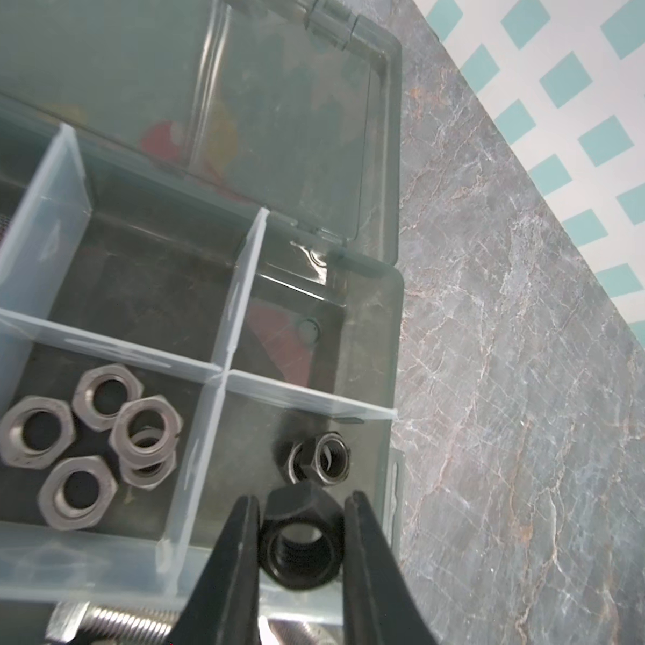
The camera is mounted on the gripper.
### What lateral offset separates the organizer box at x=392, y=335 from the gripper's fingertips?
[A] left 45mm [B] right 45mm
B

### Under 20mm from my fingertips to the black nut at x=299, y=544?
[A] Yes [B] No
A

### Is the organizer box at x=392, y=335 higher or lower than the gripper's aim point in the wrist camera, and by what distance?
up 4mm

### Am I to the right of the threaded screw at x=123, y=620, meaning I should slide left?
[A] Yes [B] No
A

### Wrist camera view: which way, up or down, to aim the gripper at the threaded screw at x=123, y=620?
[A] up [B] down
B

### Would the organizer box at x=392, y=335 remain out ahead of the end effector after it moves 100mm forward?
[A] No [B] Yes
A

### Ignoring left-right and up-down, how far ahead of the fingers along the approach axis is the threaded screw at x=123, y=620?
8mm

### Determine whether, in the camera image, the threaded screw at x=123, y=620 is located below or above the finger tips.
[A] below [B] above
A

